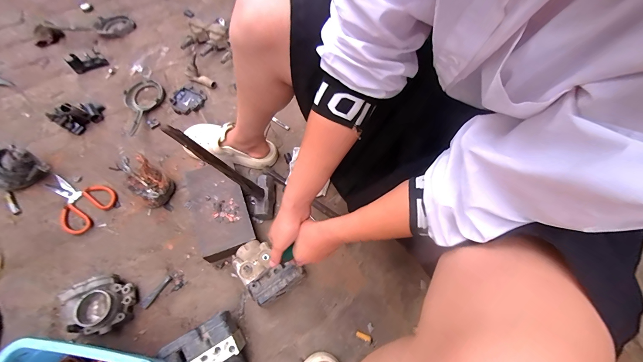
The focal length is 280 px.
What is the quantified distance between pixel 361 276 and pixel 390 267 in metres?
0.073

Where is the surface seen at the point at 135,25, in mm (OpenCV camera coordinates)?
(-682, -569, 1020)

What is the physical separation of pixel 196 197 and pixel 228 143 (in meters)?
0.157

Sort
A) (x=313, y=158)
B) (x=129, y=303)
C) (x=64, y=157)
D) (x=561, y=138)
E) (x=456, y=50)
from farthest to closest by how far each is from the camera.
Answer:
1. (x=64, y=157)
2. (x=129, y=303)
3. (x=313, y=158)
4. (x=456, y=50)
5. (x=561, y=138)

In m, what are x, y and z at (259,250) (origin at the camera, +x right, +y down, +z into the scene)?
(-0.132, 0.147, 0.590)

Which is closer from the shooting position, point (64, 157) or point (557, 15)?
point (557, 15)

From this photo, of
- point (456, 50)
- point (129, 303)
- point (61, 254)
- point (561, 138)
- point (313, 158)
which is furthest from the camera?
point (61, 254)

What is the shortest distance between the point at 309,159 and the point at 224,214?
0.326 m

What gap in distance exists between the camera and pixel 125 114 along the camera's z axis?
0.859 m

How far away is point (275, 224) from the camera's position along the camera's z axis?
1.507 feet

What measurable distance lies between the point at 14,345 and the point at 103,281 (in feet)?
0.506

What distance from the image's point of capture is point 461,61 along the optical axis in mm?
252

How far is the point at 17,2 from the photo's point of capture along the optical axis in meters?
1.048

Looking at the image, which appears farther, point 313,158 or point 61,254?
point 61,254

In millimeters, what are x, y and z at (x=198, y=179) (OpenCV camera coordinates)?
(-299, -5, 678)

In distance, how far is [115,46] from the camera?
975 millimetres

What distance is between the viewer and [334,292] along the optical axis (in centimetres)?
62.6

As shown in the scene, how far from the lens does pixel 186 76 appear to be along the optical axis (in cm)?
93.2

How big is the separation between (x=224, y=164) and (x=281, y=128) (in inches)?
12.53

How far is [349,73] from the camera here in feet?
1.079

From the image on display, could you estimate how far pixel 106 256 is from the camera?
64.7cm

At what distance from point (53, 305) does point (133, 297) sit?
0.176 metres

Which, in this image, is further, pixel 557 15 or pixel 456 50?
pixel 456 50
